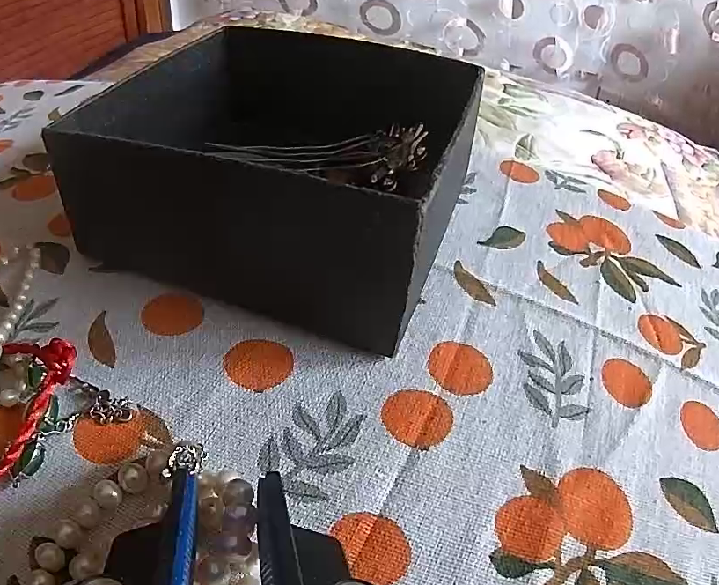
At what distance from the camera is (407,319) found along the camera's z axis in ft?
0.559

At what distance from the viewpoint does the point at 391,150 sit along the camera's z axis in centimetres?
22.3

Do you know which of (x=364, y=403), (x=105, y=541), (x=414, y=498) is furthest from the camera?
(x=364, y=403)

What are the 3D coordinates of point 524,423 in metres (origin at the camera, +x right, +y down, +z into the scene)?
(0.051, 0.037, 0.156)

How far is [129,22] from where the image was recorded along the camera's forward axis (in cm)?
116.3

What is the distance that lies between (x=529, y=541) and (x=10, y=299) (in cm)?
19.3

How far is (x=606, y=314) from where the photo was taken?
197 mm

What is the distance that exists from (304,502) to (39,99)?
13.41 inches

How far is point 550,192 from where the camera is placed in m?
0.257

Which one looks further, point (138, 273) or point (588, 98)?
point (588, 98)

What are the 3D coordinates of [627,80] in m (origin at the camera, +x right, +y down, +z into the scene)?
(1.035, -0.791, 1.743)

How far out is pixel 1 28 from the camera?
79.3 centimetres

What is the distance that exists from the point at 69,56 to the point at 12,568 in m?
1.207

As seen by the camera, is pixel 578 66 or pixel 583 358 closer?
pixel 583 358

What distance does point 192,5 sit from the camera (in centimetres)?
203.4

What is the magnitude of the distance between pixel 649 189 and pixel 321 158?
88.1 cm

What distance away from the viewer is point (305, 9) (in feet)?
6.411

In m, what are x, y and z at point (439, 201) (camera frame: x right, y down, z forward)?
(0.024, -0.026, 0.155)

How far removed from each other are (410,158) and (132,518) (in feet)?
0.537

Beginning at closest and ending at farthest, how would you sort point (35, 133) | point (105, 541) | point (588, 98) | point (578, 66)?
1. point (105, 541)
2. point (35, 133)
3. point (588, 98)
4. point (578, 66)

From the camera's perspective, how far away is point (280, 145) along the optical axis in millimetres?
249

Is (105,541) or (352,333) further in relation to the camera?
(352,333)

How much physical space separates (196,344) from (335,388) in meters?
0.047
